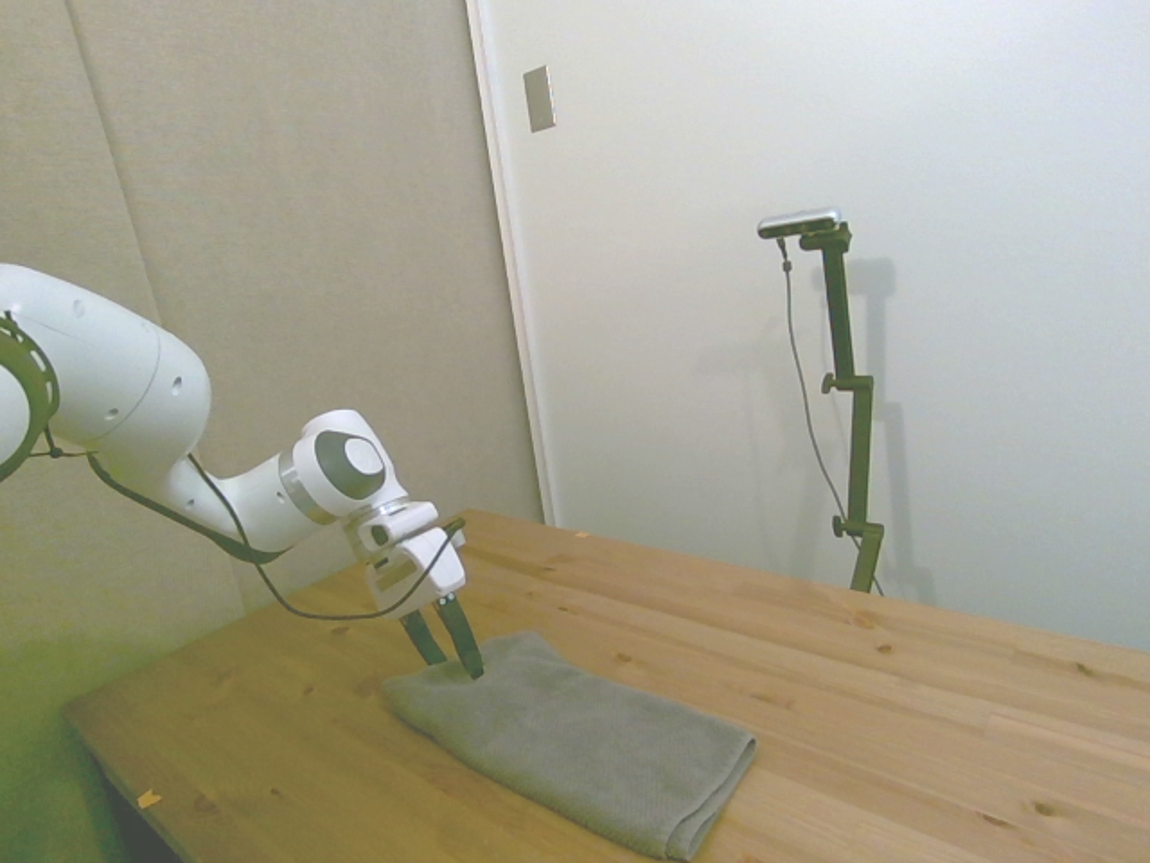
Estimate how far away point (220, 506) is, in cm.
71.8
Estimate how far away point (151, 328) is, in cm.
54.7
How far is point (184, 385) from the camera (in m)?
0.555
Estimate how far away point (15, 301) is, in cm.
45.8
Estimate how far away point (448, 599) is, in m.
0.795
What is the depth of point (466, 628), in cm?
80.3
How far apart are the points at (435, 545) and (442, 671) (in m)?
0.192
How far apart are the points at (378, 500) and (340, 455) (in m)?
0.097
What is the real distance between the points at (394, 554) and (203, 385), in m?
0.297
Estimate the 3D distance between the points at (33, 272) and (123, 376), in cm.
8.5
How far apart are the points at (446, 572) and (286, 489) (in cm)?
18.8
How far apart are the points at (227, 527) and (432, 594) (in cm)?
22.2
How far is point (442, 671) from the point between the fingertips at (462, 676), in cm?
4.2
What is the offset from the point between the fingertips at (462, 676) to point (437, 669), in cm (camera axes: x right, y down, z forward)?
-3.5, 0.1, 2.7
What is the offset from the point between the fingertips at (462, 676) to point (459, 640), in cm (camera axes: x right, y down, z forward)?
0.3, -5.5, -4.3
